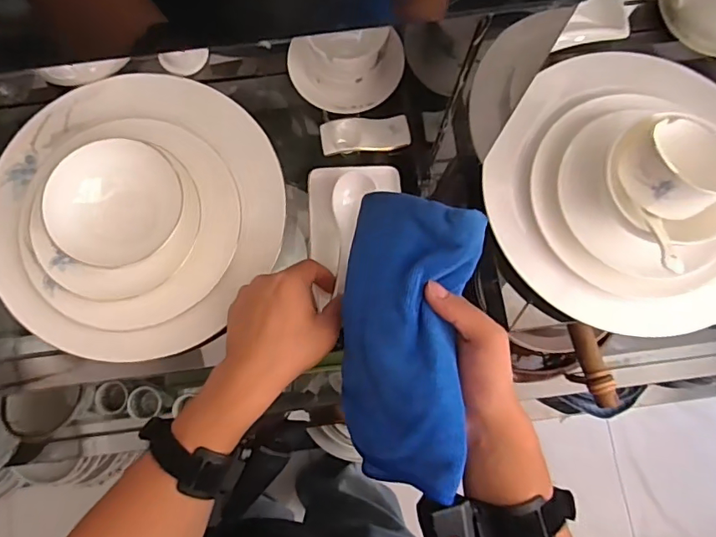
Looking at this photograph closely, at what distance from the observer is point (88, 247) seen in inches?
15.79

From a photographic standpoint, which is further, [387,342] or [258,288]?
[258,288]

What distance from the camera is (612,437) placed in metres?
1.437

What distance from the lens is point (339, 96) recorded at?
480 millimetres

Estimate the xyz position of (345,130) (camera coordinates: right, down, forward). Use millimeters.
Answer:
(-13, -131, 476)

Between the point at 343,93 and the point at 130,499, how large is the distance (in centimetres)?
38.8

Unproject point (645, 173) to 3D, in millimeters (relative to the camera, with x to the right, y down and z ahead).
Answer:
(224, -75, 409)

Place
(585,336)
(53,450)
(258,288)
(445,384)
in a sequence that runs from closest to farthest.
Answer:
(445,384) → (258,288) → (585,336) → (53,450)

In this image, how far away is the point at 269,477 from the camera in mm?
396

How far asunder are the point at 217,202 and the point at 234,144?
0.222 feet

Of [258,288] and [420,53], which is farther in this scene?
[420,53]

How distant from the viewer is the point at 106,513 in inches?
13.66

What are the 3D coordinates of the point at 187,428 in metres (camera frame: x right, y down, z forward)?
(-0.124, 0.116, 0.357)

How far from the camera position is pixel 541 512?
0.348m

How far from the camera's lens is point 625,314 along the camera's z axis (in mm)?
498

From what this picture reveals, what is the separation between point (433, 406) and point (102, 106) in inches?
16.60

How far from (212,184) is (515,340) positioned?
46.5cm

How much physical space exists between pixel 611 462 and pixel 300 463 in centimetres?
86.3

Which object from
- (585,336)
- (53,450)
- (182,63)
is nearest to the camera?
(182,63)

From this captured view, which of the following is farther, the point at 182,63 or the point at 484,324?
the point at 182,63

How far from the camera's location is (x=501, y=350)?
1.137 ft

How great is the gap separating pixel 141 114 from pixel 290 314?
0.275m

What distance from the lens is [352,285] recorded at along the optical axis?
38.4 cm
